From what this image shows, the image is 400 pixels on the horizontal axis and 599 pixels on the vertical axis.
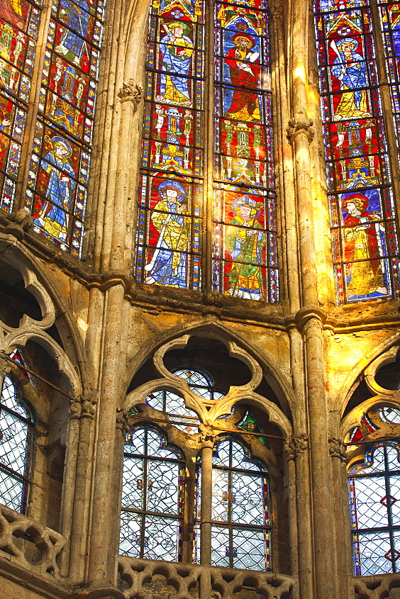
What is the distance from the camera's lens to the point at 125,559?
16615 millimetres

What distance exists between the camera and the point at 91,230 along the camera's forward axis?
62.7 feet

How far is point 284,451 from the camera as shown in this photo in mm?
17986

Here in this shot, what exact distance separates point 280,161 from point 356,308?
2603 mm

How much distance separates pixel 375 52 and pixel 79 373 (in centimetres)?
752

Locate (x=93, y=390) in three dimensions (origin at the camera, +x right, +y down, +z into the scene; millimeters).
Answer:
(-1232, 1054, 17519)

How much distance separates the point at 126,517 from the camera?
1741 cm

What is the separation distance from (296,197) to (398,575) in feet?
18.4

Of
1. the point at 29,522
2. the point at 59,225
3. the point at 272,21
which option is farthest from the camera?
the point at 272,21

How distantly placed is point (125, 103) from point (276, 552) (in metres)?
6.43

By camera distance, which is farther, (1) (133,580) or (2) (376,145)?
(2) (376,145)

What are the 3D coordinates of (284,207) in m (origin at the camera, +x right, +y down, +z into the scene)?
(1.13, -1.24, 20.22)

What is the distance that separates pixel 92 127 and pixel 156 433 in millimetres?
4461

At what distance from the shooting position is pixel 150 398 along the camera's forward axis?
1857 centimetres

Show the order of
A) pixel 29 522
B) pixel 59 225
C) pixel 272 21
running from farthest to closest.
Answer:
pixel 272 21 → pixel 59 225 → pixel 29 522

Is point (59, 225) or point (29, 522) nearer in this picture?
point (29, 522)

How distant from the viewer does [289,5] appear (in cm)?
2207

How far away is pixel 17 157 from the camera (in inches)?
742

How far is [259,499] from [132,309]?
2.79 metres

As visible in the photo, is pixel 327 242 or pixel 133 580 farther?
pixel 327 242

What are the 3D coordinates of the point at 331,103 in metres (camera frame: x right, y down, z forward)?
(1.90, -2.83, 21.73)

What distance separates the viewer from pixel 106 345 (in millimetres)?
17831

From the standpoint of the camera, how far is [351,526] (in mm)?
17783
